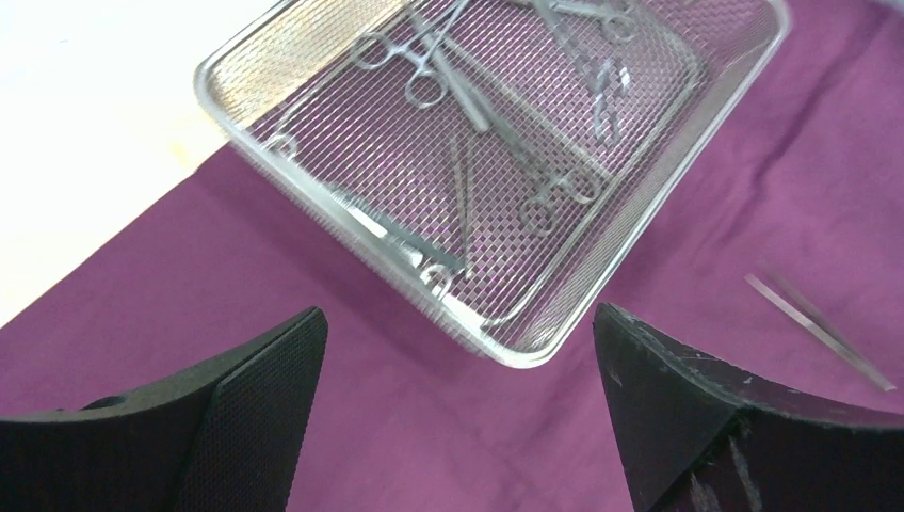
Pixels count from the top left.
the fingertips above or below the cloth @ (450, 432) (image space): above
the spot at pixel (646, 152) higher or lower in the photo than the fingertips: higher
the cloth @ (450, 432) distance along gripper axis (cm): 2
